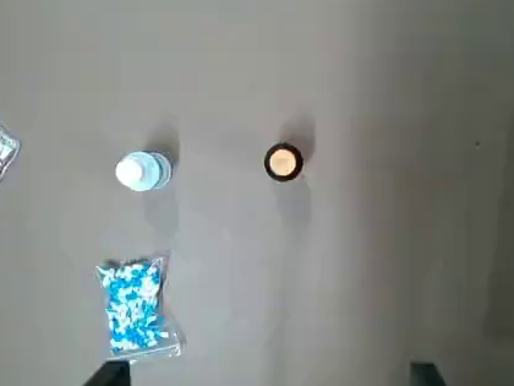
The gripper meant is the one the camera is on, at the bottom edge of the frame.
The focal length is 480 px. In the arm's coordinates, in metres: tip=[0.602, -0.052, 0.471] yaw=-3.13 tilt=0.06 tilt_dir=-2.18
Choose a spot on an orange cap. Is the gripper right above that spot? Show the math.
Orange cap: pixel (284, 161)
Going straight down, the gripper lands at: (286, 225)
Error right in the image ≈ -0.001 m
Error up in the image ≈ 0.081 m
Image right, in the arm's axes = (cos(yaw), sin(yaw)) = (cos(-3.13), sin(-3.13)) = (-1.000, -0.012)
Image up, in the arm's axes = (-sin(yaw), cos(yaw)) = (0.012, -1.000)
Move = error right × image right + error up × image up = -0.001 × (-1.000, -0.012) + 0.081 × (0.012, -1.000) = (0.002, -0.081) m
New position = tip + move = (0.602, -0.052) + (0.002, -0.081) = (0.604, -0.133) m
Distance to move = √(0.002² + (-0.081)²) = 0.081 m
Lined up (within 0.02 m)? 0.081 ≥ 0.02, so no
